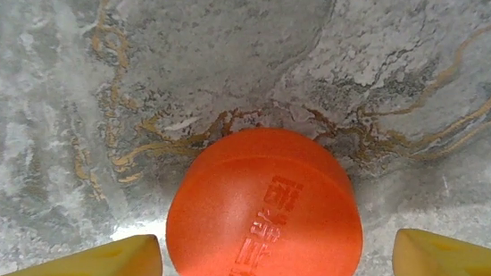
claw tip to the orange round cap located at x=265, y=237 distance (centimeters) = 1.0
